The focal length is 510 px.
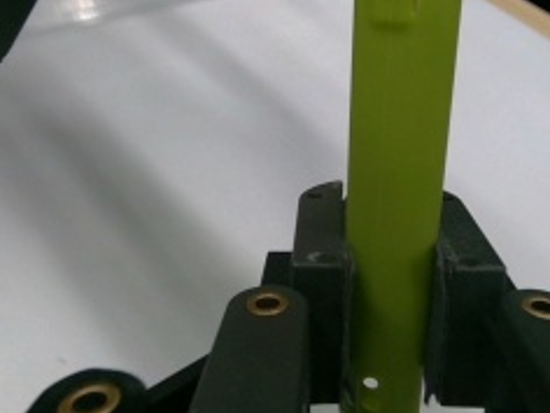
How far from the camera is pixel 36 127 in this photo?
0.223 meters

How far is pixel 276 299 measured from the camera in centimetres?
7.3

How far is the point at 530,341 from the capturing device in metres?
0.060

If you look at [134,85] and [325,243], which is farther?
[134,85]

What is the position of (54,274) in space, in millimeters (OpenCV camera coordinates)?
(-74, 23, 180)

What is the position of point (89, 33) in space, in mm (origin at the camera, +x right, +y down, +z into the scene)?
(-96, -90, 271)

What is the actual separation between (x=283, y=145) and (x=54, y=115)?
10.0 cm

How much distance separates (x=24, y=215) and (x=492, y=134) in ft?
0.722

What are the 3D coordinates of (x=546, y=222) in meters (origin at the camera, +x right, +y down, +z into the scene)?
(0.124, 0.008, 0.221)

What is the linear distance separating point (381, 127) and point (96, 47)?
229 millimetres

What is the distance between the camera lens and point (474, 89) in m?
0.283

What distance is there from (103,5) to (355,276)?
0.872ft

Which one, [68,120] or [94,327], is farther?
[68,120]

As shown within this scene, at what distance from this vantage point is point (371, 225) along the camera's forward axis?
0.078m

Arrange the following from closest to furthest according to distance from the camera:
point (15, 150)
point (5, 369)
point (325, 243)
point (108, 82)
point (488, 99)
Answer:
point (325, 243)
point (5, 369)
point (15, 150)
point (108, 82)
point (488, 99)

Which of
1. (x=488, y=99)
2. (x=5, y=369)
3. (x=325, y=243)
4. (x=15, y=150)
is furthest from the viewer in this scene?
(x=488, y=99)

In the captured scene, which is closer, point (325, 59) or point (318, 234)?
point (318, 234)

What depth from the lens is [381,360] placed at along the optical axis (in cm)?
8.4

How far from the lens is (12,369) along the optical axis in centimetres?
15.8

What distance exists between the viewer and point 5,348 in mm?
162

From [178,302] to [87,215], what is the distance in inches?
2.00

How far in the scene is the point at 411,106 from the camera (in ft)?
0.233

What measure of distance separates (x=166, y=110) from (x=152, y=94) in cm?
1.3
